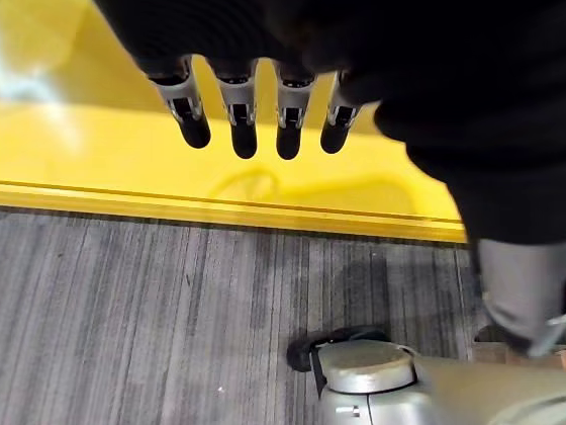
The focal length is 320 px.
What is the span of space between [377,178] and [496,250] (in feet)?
1.052

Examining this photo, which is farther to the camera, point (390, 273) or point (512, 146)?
point (390, 273)

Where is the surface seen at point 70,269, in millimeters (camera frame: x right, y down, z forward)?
(-381, 103, 557)

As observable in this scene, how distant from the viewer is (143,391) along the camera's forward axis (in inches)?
20.09

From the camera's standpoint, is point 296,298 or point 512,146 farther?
point 296,298

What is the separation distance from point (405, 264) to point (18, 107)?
65.1cm

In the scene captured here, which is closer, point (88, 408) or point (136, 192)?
point (136, 192)

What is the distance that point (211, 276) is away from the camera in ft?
1.874

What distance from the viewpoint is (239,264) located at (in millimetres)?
580

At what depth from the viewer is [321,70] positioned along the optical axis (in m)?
0.072

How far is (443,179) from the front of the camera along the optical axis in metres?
0.094

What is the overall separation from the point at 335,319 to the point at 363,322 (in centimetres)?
5.2

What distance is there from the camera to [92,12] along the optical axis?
462 millimetres

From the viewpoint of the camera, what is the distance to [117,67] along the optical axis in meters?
0.438

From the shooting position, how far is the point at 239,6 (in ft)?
0.221

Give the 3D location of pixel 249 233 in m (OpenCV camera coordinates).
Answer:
(-0.064, 0.041, 0.596)

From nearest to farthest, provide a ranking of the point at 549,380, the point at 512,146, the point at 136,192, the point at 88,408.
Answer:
the point at 512,146
the point at 549,380
the point at 136,192
the point at 88,408

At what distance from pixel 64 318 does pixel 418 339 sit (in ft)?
2.059

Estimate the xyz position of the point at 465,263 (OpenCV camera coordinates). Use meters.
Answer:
(0.349, 0.099, 0.607)

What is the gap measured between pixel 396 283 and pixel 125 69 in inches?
22.07

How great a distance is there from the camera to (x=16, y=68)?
428mm

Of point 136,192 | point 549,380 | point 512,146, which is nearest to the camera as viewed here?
point 512,146

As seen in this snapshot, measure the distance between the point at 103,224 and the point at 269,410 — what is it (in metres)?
0.446
